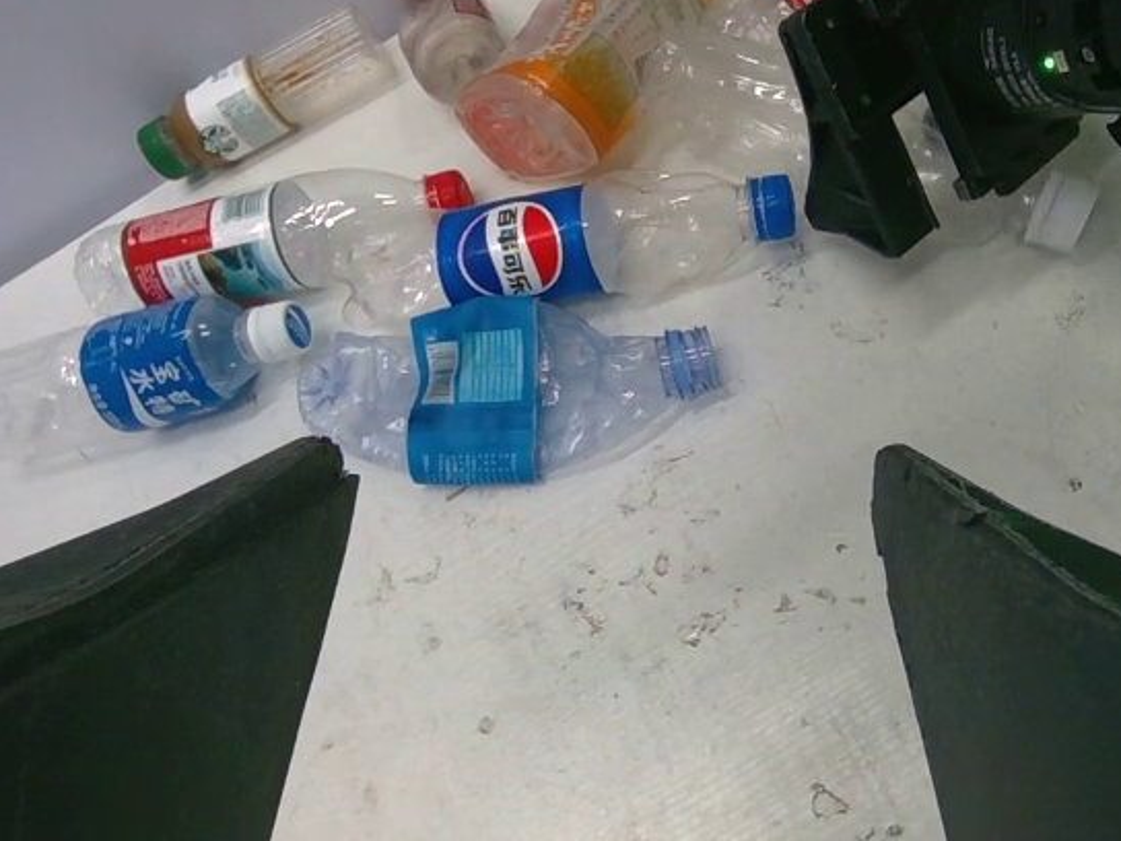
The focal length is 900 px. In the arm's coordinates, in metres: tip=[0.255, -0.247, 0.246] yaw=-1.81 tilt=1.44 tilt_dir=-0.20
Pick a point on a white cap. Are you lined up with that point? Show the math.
White cap: at (1068, 192)
Going straight down, the gripper lands at: (796, 706)
Offset right in the picture ≈ 0.140 m
Offset up in the picture ≈ 0.208 m
Picture right, in the arm's axes = (cos(yaw), sin(yaw)) = (cos(-1.81), sin(-1.81)) = (-0.237, -0.972)
Picture up, in the arm's axes = (-sin(yaw), cos(yaw)) = (0.972, -0.237)
Move = offset right * picture right + offset up * picture up = 0.140 * (-0.237, -0.972) + 0.208 * (0.972, -0.237) = (0.169, -0.185) m
Target = tip + move = (0.255, -0.247) + (0.169, -0.185) = (0.424, -0.432) m
Length of the move = sqrt(0.169^2 + (-0.185)^2) = 0.251 m
Lined up (within 0.02 m)? 0.251 >= 0.02, so no
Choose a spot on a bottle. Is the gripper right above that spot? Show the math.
Bottle: at (116, 378)
Going straight down, the gripper lands at: (796, 706)
Offset right in the picture ≈ -0.338 m
Offset up in the picture ≈ 0.166 m
Picture right, in the arm's axes = (cos(yaw), sin(yaw)) = (cos(-1.81), sin(-1.81)) = (-0.237, -0.972)
Picture up, in the arm's axes = (-sin(yaw), cos(yaw)) = (0.972, -0.237)
Move = offset right * picture right + offset up * picture up = -0.338 * (-0.237, -0.972) + 0.166 * (0.972, -0.237) = (0.241, 0.289) m
Target = tip + move = (0.255, -0.247) + (0.241, 0.289) = (0.496, 0.042) m
Length of the move = sqrt(0.241^2 + 0.289^2) = 0.376 m
Lined up (within 0.02 m)? 0.376 >= 0.02, so no
